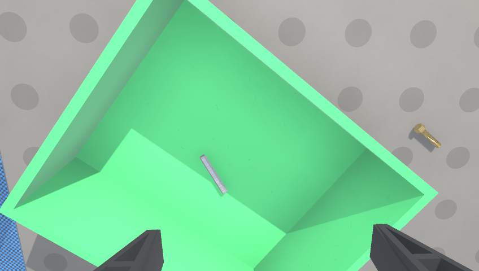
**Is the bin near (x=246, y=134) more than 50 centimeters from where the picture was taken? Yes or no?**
no

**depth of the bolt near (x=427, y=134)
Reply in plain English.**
22.3 centimeters from the camera.

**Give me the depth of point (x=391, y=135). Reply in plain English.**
The camera is 22.7 centimeters from point (x=391, y=135).

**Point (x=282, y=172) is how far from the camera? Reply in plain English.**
Estimated at 22.8 centimeters.

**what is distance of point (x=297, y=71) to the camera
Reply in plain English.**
It's roughly 21.0 centimeters from the lens.

